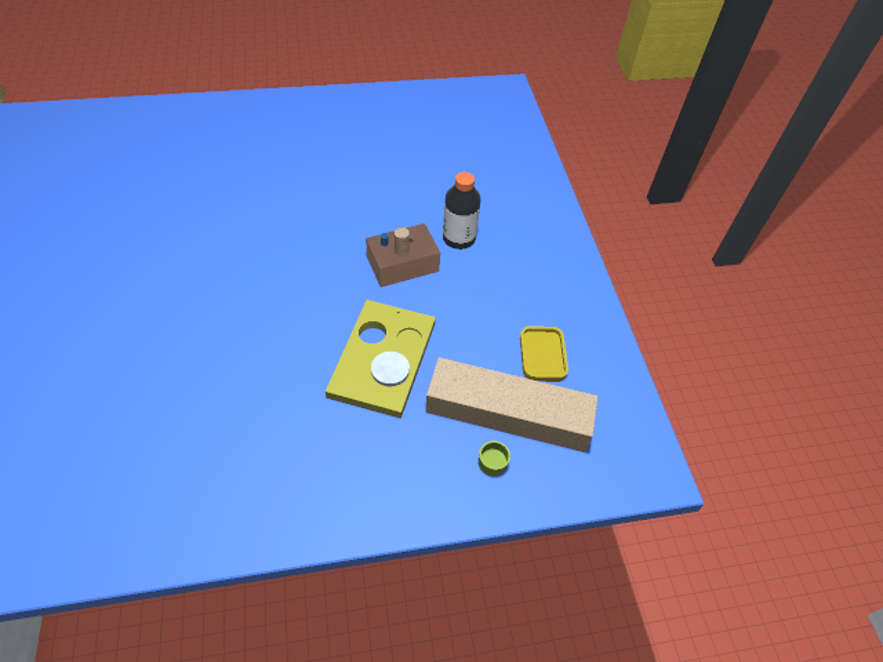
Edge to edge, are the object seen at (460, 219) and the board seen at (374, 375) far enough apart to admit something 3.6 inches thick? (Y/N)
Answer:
Y.
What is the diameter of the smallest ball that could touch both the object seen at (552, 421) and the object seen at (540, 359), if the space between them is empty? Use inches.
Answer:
1.1 inches.
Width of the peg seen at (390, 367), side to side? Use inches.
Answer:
2.1 inches.
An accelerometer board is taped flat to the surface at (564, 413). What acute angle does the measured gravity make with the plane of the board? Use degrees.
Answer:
90 deg.
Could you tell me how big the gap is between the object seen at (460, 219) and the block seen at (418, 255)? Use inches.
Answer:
1.3 inches.
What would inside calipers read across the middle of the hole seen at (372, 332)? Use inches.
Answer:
1.6 inches.
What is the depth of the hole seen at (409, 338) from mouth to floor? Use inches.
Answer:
0.2 inches.
